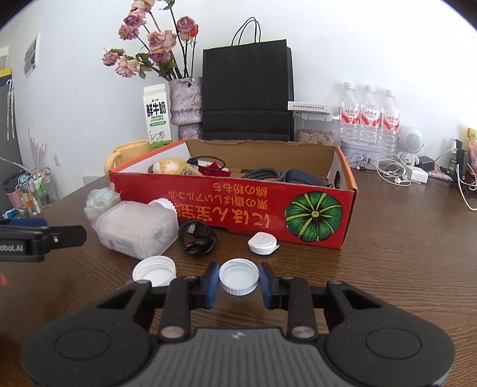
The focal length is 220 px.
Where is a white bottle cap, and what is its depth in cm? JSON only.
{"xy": [262, 243], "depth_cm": 22.3}
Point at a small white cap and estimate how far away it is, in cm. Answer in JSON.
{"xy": [239, 273], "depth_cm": 13.3}
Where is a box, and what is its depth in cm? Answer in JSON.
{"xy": [312, 215], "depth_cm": 21.5}
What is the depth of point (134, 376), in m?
0.036
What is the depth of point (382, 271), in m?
0.189
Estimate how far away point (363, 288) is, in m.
0.173
